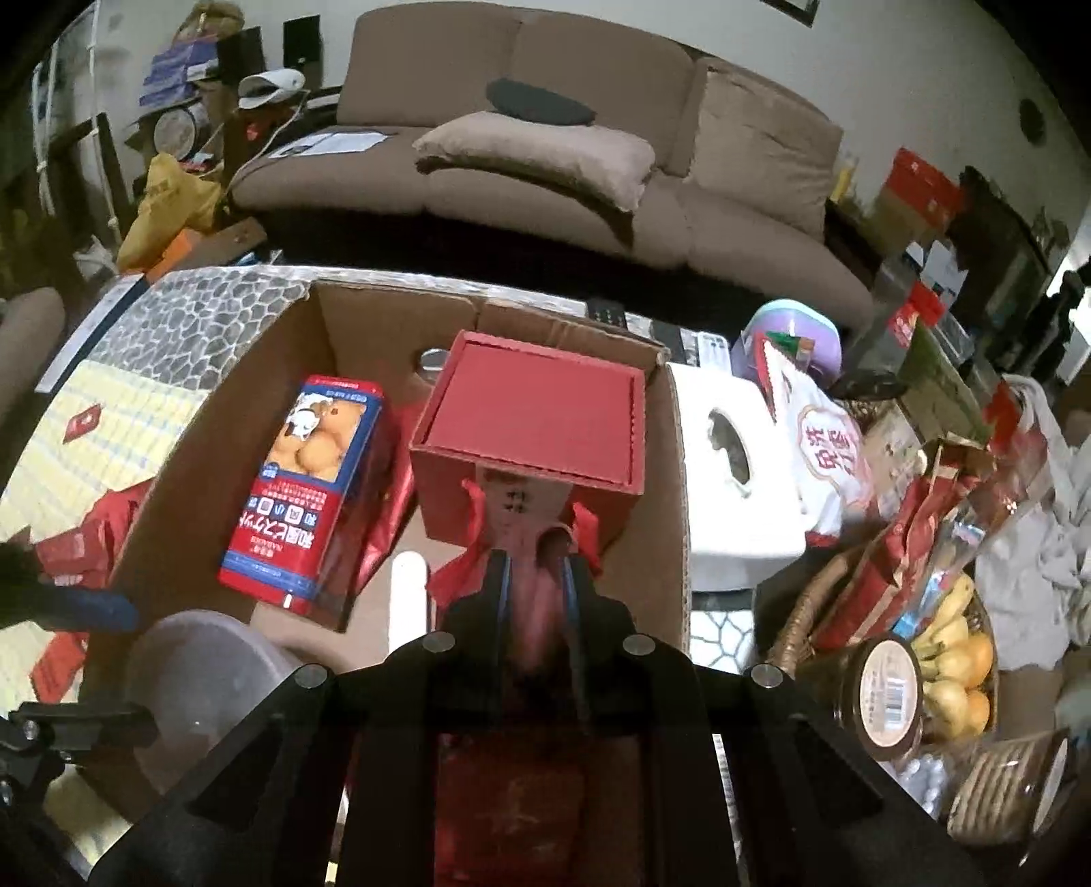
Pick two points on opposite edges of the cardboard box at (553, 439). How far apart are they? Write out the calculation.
True size ≈ 12.6 cm
Edge pixels: (413, 438), (644, 440)
Apparent size = √((644 - 413)² + (440 - 438)²) = 231 px
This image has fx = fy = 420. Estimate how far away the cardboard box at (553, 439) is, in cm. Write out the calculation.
Depth = focal length · true size / apparent size = 420 · 12.6 / 231 = 22.9 cm
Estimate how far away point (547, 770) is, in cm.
17.4
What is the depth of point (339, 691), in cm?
6.7
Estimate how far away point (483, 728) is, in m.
0.064
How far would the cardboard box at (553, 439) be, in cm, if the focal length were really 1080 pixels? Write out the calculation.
Depth = focal length · true size / apparent size = 1080 · 12.6 / 231 = 58.9 cm
